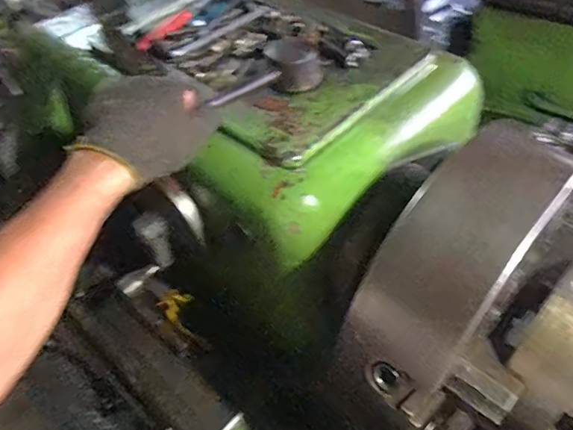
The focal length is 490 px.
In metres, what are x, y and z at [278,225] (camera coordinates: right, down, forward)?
(-0.008, 0.010, 0.512)

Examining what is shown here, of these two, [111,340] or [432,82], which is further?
[111,340]

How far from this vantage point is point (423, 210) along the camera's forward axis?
427 mm

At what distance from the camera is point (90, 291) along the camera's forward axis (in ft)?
3.040

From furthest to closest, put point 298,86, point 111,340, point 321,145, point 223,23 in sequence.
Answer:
point 111,340 > point 223,23 > point 298,86 > point 321,145

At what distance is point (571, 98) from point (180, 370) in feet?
4.724

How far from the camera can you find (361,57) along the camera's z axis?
0.620 m

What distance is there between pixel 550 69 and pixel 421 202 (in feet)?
4.566

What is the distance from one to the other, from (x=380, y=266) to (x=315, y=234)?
10.5 cm

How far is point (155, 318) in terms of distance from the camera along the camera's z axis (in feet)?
2.860

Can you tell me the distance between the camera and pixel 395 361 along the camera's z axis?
429 millimetres

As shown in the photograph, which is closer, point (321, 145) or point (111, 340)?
point (321, 145)

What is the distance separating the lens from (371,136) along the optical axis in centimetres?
56.5

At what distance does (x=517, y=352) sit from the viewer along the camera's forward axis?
443 mm

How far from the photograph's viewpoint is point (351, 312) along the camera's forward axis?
450 mm

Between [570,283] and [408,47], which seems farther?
[408,47]

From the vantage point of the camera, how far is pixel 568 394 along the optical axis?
0.415 meters

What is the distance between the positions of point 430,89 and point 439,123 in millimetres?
47

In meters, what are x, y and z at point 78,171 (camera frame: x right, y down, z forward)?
(-0.174, -0.037, 0.413)

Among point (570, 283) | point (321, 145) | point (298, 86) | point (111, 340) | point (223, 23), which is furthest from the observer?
point (111, 340)

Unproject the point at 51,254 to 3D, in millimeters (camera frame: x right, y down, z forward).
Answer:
(-189, 31, 400)

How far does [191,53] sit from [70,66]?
24.4 centimetres

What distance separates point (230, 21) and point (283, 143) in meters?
0.277
